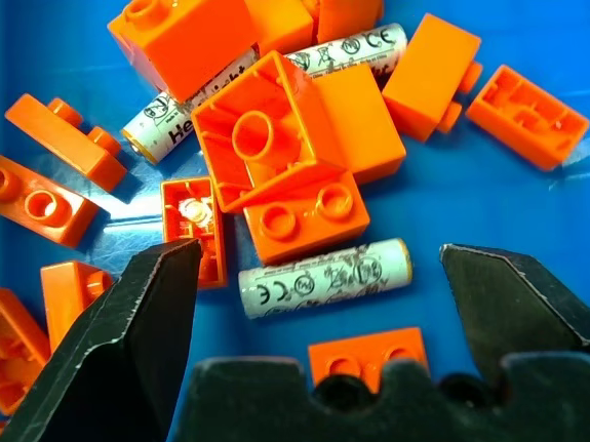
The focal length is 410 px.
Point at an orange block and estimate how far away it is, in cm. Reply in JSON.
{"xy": [8, 189], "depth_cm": 10.9}
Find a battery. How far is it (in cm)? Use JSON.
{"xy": [376, 267], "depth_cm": 10.6}
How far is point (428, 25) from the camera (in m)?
0.119
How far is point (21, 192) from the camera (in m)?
0.112
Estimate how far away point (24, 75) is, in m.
0.129
